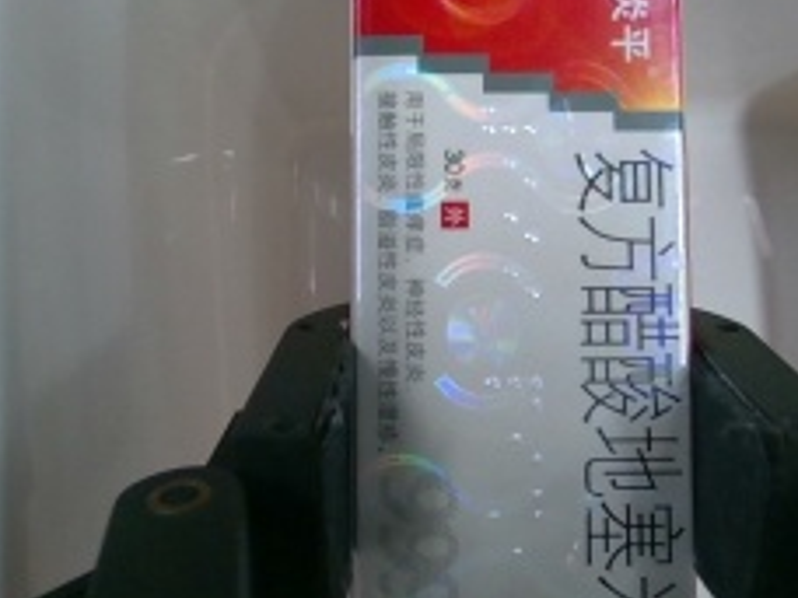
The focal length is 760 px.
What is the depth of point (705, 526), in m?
0.08
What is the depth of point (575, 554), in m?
0.08
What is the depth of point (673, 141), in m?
0.08
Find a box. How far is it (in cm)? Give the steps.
Pixel: (523, 452)
Edge pixels: (355, 321), (684, 321)
Apparent size = 684 - 355 = 329 px
Physical size ~ 3.6 cm
Distance from the camera = focal length * physical size / apparent size = 760 * 3.6 / 329 = 8.3 cm
